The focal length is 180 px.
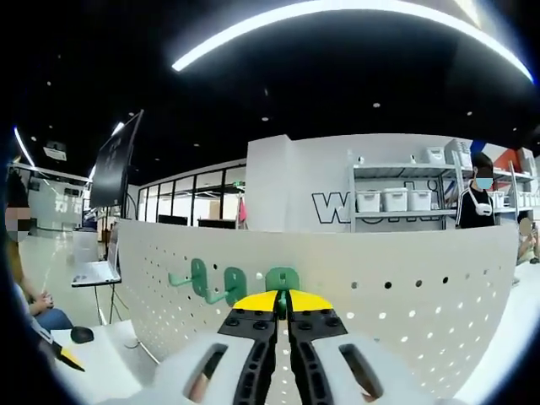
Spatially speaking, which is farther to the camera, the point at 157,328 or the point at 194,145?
the point at 194,145

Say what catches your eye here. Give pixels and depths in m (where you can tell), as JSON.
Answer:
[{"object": "pegboard", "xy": [405, 287], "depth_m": 0.098}, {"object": "laptop", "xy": [93, 272]}, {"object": "green hook", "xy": [283, 278], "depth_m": 0.126}, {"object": "standing person", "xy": [481, 194]}]

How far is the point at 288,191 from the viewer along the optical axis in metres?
2.708

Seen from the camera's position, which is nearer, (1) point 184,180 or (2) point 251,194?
(2) point 251,194

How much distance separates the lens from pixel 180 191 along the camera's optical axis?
4.514 meters

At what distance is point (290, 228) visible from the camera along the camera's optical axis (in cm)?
273.3

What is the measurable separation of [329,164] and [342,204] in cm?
65.6

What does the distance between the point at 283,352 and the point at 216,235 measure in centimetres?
13.3

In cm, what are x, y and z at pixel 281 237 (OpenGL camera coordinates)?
(0.1, -2.4, -14.0)

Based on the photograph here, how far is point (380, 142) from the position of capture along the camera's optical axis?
232.5cm

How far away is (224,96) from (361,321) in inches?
106.46

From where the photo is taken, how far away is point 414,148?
208.2 cm

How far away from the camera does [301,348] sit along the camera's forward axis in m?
0.051

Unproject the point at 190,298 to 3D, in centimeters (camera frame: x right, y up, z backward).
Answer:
(-11.0, -11.2, -17.8)

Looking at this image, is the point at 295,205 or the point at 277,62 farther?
the point at 295,205

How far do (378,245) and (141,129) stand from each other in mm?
3816

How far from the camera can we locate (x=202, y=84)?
1787 mm

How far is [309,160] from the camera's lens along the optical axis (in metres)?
2.764
